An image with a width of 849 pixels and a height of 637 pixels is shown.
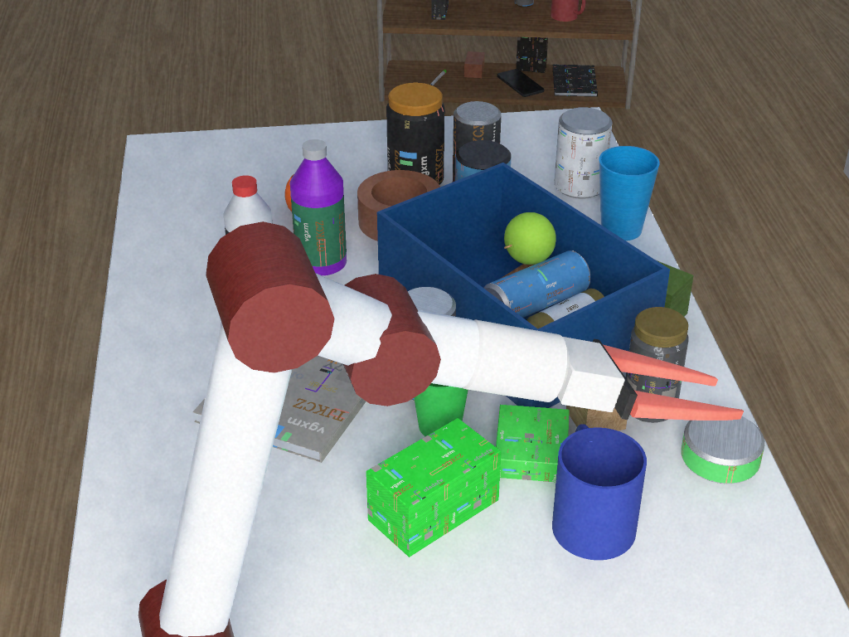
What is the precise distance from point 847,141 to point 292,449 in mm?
2389

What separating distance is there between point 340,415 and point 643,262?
39.6 cm

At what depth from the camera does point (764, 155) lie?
3236mm

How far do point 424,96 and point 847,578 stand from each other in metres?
1.104

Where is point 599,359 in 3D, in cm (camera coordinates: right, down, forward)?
(14.0, 3.3, 100.1)

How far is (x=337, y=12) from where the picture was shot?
3.951 meters

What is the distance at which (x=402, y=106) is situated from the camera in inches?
67.13

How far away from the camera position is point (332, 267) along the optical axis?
162.3 cm

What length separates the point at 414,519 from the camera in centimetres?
121.6

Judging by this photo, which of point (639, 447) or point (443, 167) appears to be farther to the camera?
point (443, 167)

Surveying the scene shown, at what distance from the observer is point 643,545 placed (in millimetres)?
1255

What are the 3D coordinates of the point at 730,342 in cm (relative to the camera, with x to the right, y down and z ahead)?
(64.3, 5.0, 261.9)

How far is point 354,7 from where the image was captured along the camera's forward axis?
397.7cm

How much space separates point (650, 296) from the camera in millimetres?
1433

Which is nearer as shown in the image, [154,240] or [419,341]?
[419,341]

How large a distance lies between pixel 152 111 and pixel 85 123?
7.13 inches

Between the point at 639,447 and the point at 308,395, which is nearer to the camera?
the point at 639,447

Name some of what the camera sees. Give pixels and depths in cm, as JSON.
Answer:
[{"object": "box", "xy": [531, 441], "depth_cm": 133.5}]
